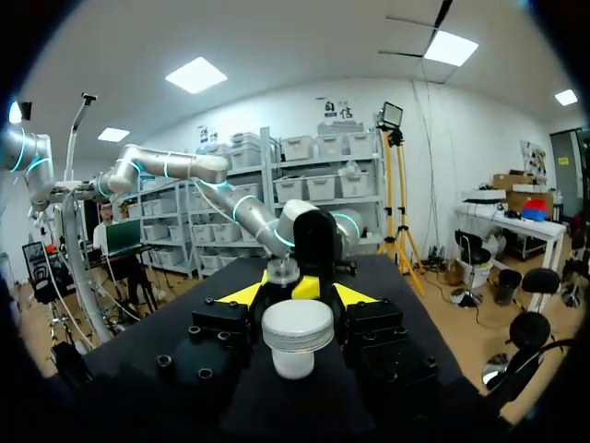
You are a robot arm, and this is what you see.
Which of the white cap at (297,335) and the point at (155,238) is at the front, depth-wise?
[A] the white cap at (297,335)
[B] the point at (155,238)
A
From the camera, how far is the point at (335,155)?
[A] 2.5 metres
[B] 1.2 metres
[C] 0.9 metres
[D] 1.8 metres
D
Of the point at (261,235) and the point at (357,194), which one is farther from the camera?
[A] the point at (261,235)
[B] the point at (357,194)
B
